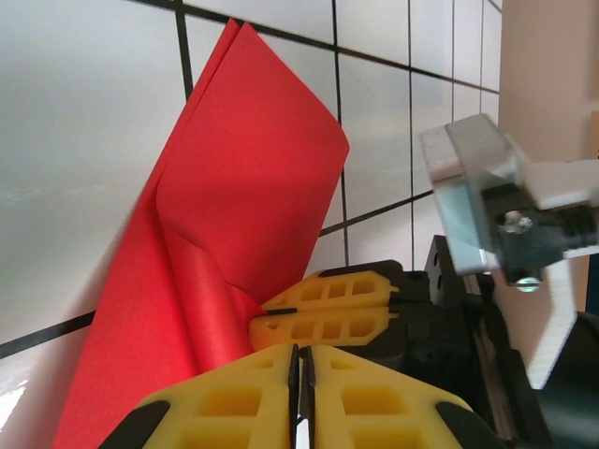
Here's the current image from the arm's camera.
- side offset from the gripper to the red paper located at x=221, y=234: Left by 34mm.
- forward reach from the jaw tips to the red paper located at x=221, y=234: 68mm.
